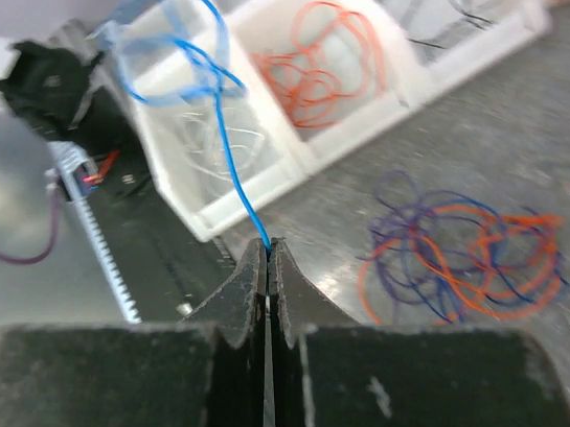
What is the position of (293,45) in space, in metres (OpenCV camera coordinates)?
(0.009, -0.189, 0.451)

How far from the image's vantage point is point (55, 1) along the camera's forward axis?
649 mm

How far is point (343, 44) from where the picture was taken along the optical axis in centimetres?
44.2

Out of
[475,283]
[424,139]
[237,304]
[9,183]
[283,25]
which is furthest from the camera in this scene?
[9,183]

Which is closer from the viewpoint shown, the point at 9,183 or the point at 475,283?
the point at 475,283

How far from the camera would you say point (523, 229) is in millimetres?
325

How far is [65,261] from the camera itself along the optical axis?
485 mm

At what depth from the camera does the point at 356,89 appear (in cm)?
41.6

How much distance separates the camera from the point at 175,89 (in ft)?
1.441

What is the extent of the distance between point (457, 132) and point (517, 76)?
0.241ft

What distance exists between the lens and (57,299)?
469 millimetres

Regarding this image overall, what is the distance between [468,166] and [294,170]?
15.1 cm

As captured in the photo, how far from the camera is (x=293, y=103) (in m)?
0.438

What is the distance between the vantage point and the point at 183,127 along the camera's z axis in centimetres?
47.9

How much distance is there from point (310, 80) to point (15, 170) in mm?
454

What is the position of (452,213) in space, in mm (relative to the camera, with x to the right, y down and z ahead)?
(141, 0, 348)

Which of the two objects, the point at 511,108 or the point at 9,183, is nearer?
the point at 511,108

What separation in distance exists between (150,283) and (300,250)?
168 mm

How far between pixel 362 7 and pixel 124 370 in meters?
0.381

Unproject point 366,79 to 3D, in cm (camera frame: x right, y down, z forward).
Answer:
(8.3, -13.7, 41.4)

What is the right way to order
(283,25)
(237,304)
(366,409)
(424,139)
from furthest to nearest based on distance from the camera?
(283,25) > (424,139) > (237,304) > (366,409)

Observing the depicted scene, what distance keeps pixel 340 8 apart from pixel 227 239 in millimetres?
247

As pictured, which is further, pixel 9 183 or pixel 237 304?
pixel 9 183
